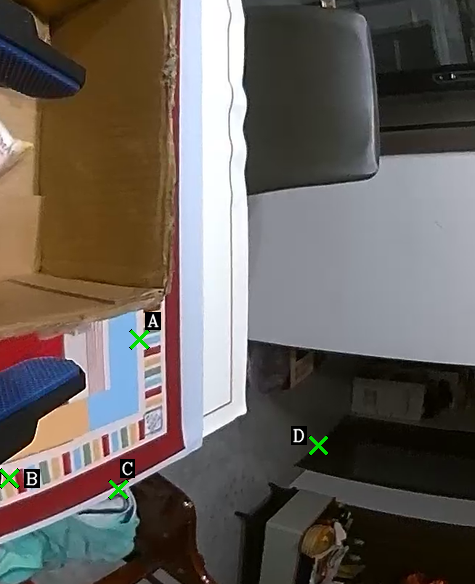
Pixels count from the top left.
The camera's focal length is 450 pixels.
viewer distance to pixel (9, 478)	13.4in
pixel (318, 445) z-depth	119.6in
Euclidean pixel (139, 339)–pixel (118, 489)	6.8in
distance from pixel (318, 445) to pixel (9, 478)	116.3in
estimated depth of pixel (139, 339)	18.5in
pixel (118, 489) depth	17.9in
